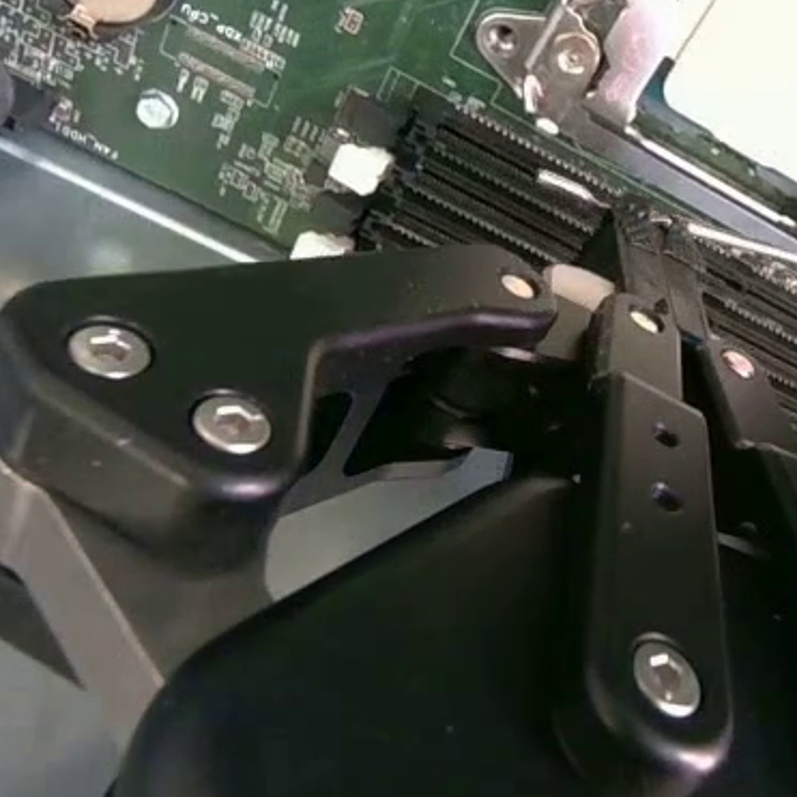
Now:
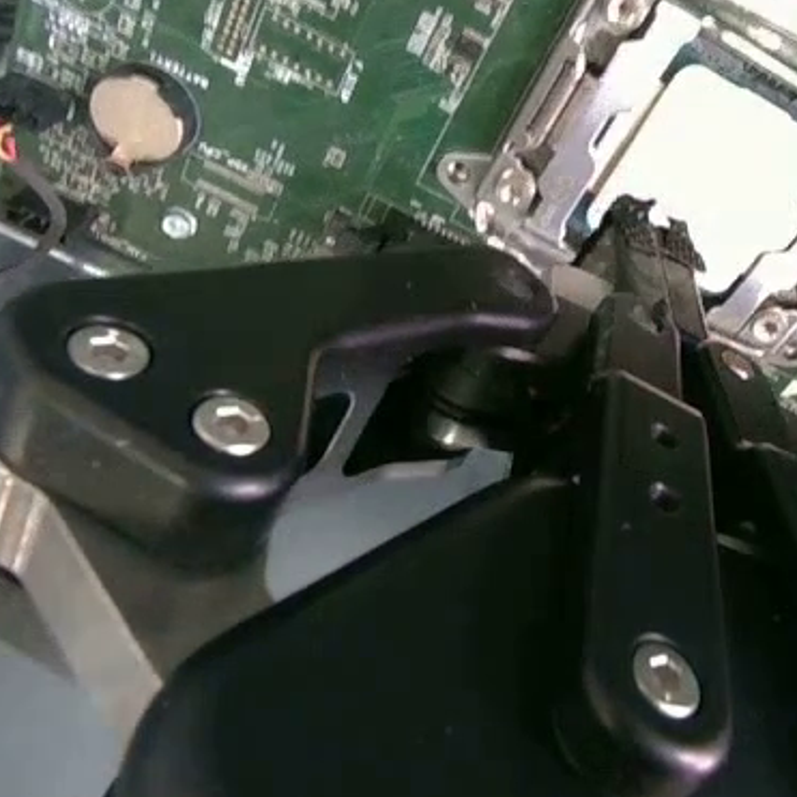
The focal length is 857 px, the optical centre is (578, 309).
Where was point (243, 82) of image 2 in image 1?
out of view
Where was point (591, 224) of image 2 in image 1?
[670, 103]
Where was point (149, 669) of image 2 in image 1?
on the gripper
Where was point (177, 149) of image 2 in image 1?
[153, 7]
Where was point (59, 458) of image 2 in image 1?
on the gripper
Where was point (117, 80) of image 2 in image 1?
out of view
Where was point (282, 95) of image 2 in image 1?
out of view
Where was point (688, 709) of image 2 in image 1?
on the gripper
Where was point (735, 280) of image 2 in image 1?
out of view
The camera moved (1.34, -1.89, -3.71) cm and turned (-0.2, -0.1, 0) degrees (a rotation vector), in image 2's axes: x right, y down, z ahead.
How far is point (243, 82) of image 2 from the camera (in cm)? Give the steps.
In image 1: out of view, so can't triangulate
Depth by eye ≈ 18.3 cm
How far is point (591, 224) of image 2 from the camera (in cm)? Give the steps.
In image 1: (670, 103)
Lens distortion: small
Without the rotation = (670, 103) rotated by (0.2, 0.1, 0) degrees = (672, 100)
Shift in y = 100 − 224 = -124 px
Pixels from centre = 100 − 309 = -209 px
Depth = (focal length × move down − pixels from centre × move ahead) / shift = (857 × (-1.89) − (-209) × (-3.71)) / (-124) = (-1619.73 − 775.39) / (-124) = -2395.12 / (-124) = 19.3 cm
